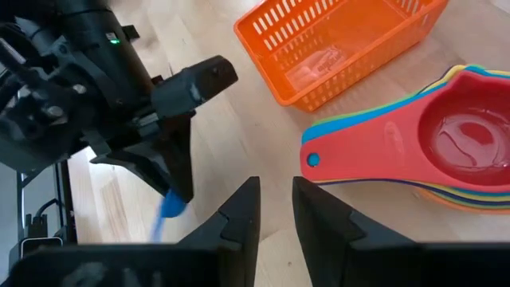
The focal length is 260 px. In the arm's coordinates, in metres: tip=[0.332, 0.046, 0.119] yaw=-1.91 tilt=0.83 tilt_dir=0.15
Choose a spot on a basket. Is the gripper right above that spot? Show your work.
Basket: pixel (335, 44)
Where the gripper would land: (337, 212)
Offset right in the picture ≈ 0.016 m
Offset up in the picture ≈ 0.165 m
Picture right, in the arm's axes = (cos(yaw), sin(yaw)) = (cos(-1.91), sin(-1.91)) = (-0.333, -0.943)
Picture up, in the arm's axes = (-sin(yaw), cos(yaw)) = (0.943, -0.333)
Move = offset right × picture right + offset up × picture up = 0.016 × (-0.333, -0.943) + 0.165 × (0.943, -0.333) = (0.150, -0.070) m
Target = tip + move = (0.332, 0.046) + (0.150, -0.070) = (0.482, -0.024) m
Distance to move = √(0.150² + (-0.070)²) = 0.166 m
Lined up (within 0.02 m)? 0.166 ≥ 0.02, so no
